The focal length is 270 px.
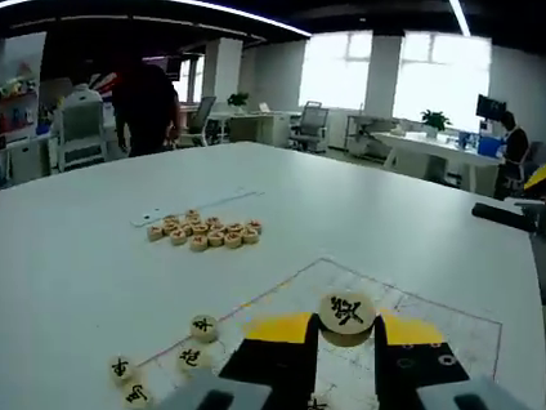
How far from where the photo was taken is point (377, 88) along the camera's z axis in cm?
444.1

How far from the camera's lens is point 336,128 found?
5077mm

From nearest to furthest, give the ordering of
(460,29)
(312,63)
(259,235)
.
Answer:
(259,235) < (460,29) < (312,63)

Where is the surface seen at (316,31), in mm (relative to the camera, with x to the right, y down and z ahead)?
(748, -3749, 5029)

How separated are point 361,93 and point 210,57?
12.166ft

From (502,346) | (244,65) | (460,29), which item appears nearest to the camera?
(502,346)

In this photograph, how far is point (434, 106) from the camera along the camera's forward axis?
12.440ft

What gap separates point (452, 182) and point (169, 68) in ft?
13.336

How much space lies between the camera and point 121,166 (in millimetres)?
796

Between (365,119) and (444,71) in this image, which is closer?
(444,71)

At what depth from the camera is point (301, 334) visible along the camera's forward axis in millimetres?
92

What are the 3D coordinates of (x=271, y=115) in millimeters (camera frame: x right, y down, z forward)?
(-66, -1393, 4150)

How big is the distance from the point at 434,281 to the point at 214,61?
6.626 metres

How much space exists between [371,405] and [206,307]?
0.600 ft

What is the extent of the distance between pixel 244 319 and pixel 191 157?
75.7cm

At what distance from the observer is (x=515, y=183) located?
2.242 meters

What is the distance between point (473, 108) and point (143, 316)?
479.9 centimetres

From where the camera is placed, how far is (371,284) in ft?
0.990

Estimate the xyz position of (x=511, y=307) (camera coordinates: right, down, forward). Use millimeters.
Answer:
(279, 134, 219)

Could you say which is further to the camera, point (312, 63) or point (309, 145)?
point (312, 63)

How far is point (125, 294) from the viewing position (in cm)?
27.2

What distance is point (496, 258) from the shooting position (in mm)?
324

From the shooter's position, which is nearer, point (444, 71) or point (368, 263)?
point (368, 263)
